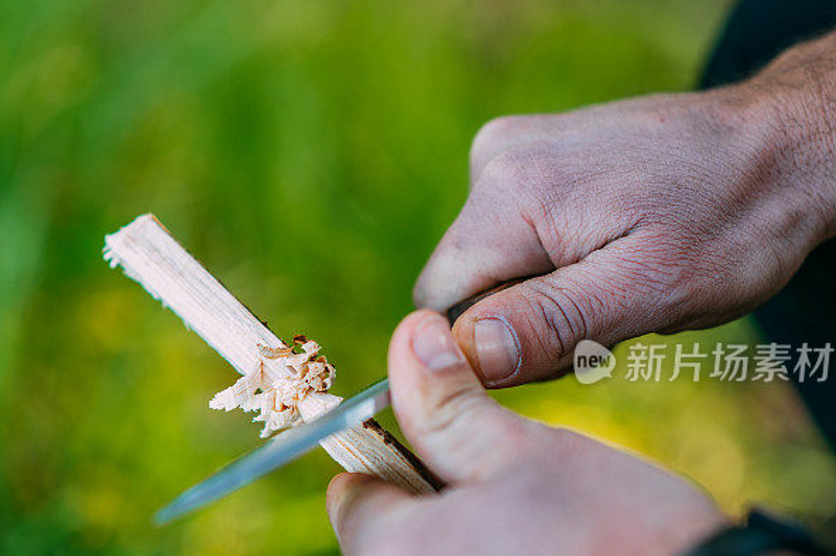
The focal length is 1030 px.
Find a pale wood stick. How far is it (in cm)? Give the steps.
Pixel: (245, 343)
Opposite edges: (120, 230), (434, 490)
Size in pixels = √((434 − 120)² + (490 − 230)²) = 408 px
True size ≈ 14.1 cm
Distance = focal length × true size ÷ size in pixels = 1030 × 14.1 ÷ 408 = 35.6 cm
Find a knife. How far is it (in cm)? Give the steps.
Pixel: (298, 438)
Opposite edges: (154, 522), (530, 277)
Size in pixels = √((530 − 154)² + (522 − 277)²) = 449 px
True size ≈ 13.4 cm
Distance = focal length × true size ÷ size in pixels = 1030 × 13.4 ÷ 449 = 30.7 cm
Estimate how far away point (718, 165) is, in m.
0.403
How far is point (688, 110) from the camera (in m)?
0.421
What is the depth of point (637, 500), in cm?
29.8
